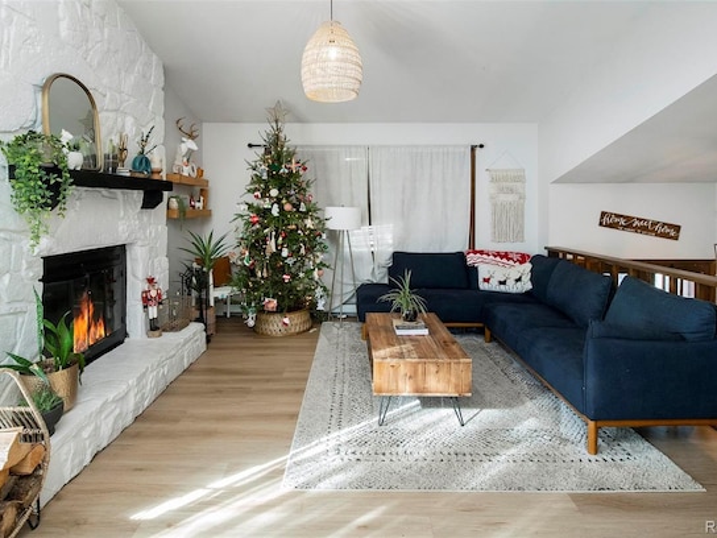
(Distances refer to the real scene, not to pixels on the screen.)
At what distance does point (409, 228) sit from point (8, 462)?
14.8ft

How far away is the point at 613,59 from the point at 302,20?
98.0 inches

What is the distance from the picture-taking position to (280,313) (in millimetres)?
4952

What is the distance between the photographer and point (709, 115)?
134 inches

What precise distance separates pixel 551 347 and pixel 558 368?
0.75 ft

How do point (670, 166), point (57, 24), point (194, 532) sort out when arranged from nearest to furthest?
point (194, 532)
point (57, 24)
point (670, 166)

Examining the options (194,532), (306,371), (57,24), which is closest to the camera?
(194,532)

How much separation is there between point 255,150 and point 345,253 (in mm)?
1578

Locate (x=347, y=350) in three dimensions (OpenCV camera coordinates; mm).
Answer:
(-98, 714, 4355)

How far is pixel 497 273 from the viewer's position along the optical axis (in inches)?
200

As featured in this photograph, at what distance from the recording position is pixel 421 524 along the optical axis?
1909 mm

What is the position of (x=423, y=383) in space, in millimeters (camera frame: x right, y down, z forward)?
(364, 635, 2743)

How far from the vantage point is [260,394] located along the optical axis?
10.8 ft

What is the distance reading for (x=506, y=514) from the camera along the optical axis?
6.44 ft

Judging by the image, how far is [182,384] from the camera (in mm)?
3516

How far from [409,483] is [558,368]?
1150 millimetres

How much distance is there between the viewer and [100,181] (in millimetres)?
2839

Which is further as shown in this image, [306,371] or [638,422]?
[306,371]

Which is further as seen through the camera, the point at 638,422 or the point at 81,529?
the point at 638,422

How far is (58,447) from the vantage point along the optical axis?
7.04 feet

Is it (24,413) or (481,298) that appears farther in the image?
(481,298)

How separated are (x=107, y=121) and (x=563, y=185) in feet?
14.5

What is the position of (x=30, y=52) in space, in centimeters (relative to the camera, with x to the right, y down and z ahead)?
(-166, -110, 255)
